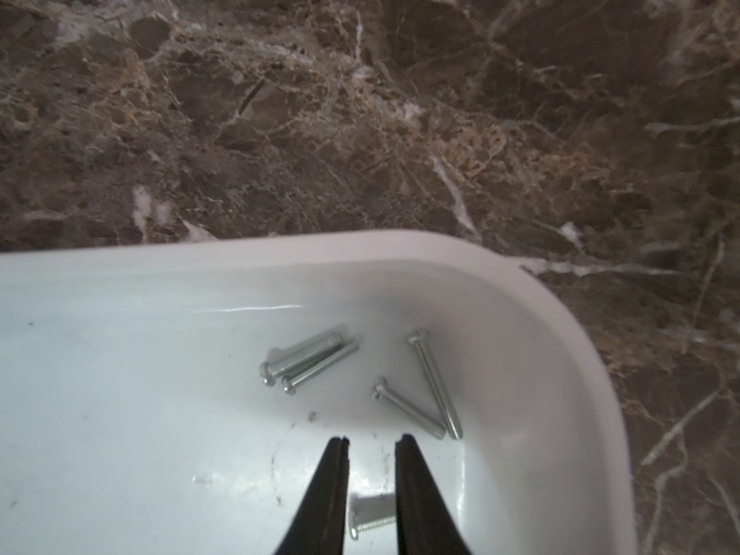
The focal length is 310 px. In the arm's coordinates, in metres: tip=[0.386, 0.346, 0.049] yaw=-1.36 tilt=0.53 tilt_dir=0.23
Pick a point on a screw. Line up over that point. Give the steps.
Screw: pixel (383, 394)
Where the gripper would land: (368, 416)
Offset right in the image ≈ 0.007 m
Offset up in the image ≈ 0.008 m
Image right, in the arm's axes = (cos(yaw), sin(yaw)) = (cos(-1.36), sin(-1.36)) = (0.209, -0.978)
Image up, in the arm's axes = (-sin(yaw), cos(yaw)) = (0.978, 0.209)
Move = offset right × image right + offset up × image up = 0.007 × (0.209, -0.978) + 0.008 × (0.978, 0.209) = (0.009, -0.005) m
Goal = tip + move = (0.386, 0.346) + (0.009, -0.005) = (0.395, 0.341) m
Distance to move = √(0.009² + (-0.005)²) = 0.010 m
Already lined up (within 0.02 m)? 0.010 < 0.02, so yes
